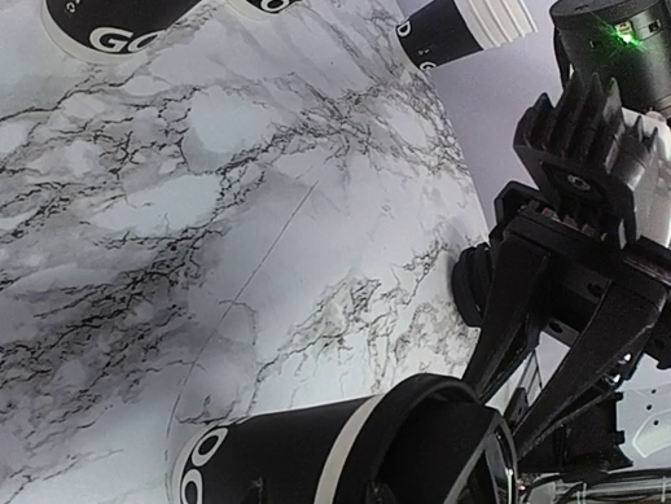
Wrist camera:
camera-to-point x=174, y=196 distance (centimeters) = 19.9
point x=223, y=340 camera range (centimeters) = 20.1
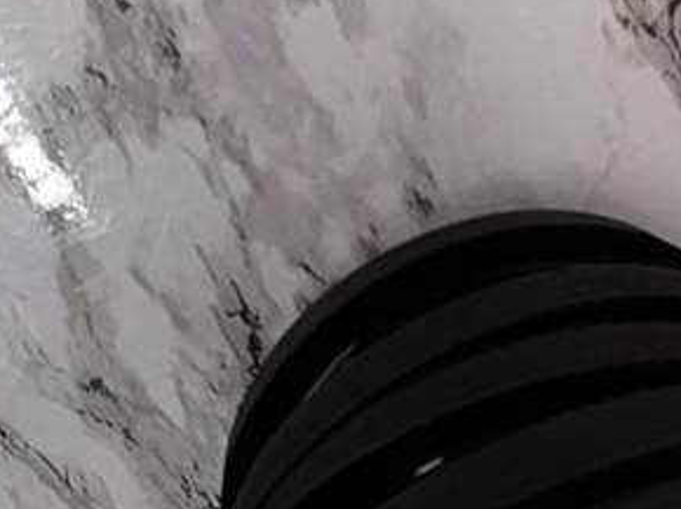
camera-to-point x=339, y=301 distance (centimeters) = 11.8
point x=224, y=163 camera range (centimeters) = 12.0
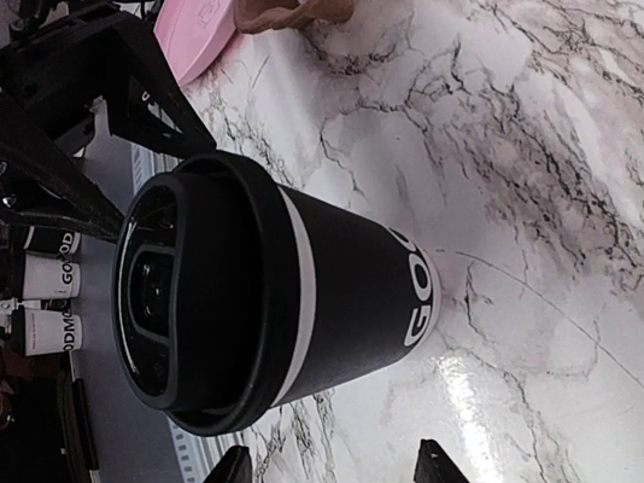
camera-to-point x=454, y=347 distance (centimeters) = 17.4
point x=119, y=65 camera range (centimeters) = 17.1
